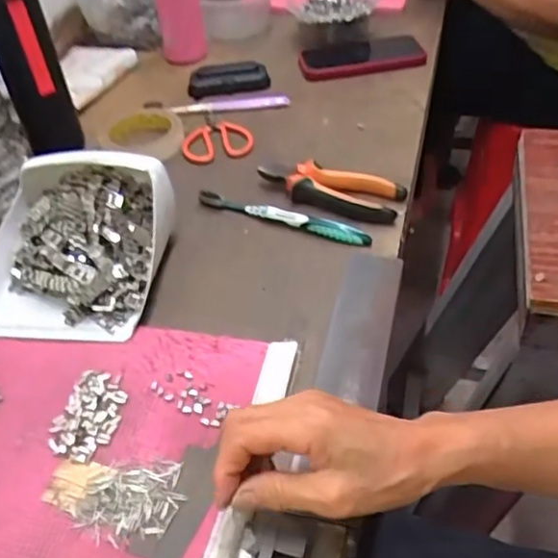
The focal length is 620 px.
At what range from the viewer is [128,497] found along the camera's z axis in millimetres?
402

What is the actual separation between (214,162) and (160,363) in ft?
1.00

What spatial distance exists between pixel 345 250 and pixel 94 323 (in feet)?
0.77

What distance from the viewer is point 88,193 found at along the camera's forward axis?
1.833ft

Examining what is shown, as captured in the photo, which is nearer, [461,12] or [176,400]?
[176,400]

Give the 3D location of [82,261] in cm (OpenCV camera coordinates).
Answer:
(-17.0, -1.5, 52.9)

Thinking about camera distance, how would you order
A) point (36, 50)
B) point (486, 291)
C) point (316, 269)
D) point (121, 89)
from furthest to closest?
1. point (486, 291)
2. point (121, 89)
3. point (36, 50)
4. point (316, 269)

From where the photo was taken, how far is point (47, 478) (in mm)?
417

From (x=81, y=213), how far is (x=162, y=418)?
212 millimetres

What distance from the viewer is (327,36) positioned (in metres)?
0.88

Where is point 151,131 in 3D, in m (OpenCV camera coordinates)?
(-0.158, -0.183, 0.759)

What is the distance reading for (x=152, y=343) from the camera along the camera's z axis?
1.634ft

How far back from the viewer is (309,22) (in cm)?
89.6

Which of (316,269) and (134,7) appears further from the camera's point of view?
(134,7)

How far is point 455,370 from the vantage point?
112.7 centimetres

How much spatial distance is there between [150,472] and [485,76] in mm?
1038

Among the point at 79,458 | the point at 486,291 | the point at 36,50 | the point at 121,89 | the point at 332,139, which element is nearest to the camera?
the point at 79,458

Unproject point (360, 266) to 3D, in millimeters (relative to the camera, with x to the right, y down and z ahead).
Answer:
(71, -11, 542)

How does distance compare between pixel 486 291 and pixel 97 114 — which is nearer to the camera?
pixel 97 114

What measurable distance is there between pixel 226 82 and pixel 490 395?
50.9cm

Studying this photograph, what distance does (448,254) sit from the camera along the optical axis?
4.831ft

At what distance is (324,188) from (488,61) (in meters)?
0.69

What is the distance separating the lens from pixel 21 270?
54.6 cm
